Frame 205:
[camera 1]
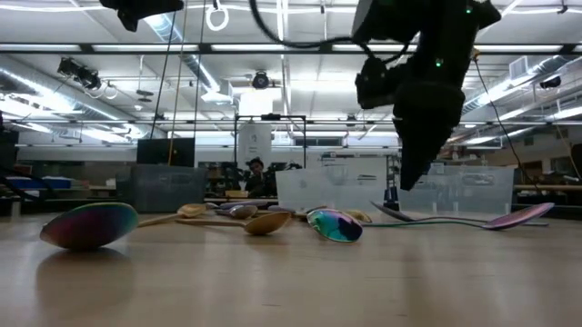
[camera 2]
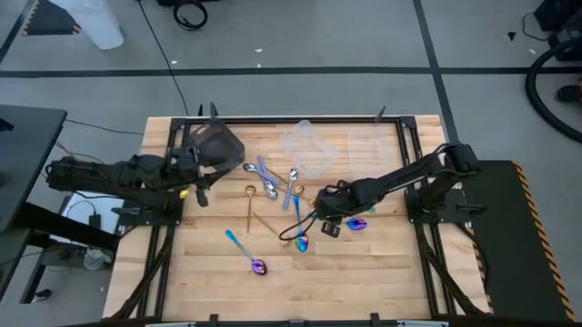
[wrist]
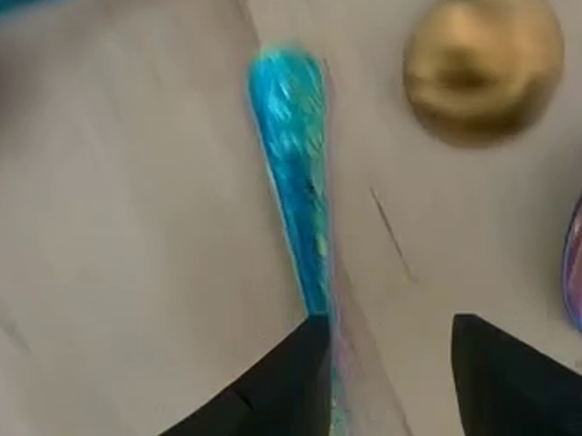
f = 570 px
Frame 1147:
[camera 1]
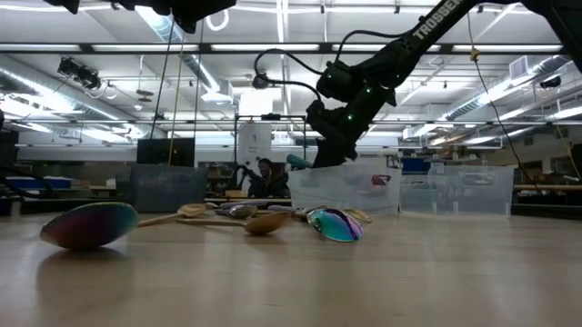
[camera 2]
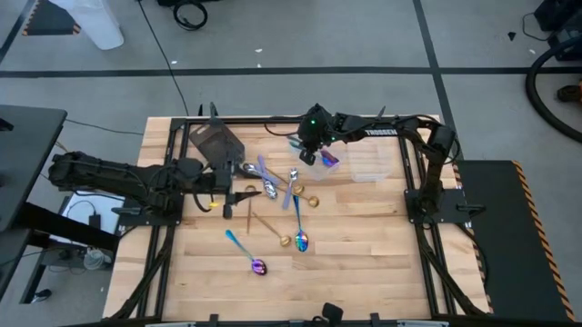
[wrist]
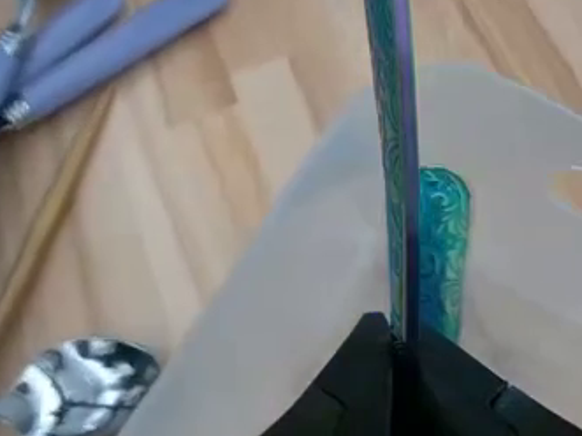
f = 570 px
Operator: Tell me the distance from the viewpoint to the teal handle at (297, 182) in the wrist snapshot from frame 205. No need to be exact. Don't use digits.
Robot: Fourteen centimetres.
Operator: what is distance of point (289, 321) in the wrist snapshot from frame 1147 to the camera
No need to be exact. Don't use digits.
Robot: Eighteen centimetres.
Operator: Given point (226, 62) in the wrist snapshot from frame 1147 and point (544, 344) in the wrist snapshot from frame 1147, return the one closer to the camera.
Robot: Point (544, 344) in the wrist snapshot from frame 1147.
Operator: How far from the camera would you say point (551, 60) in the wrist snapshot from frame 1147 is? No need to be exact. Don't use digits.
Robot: Twenty centimetres.
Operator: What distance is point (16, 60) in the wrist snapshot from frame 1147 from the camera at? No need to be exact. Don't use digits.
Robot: Twenty-one centimetres.
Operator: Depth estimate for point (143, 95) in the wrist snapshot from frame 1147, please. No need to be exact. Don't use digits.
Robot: Twenty-two centimetres.
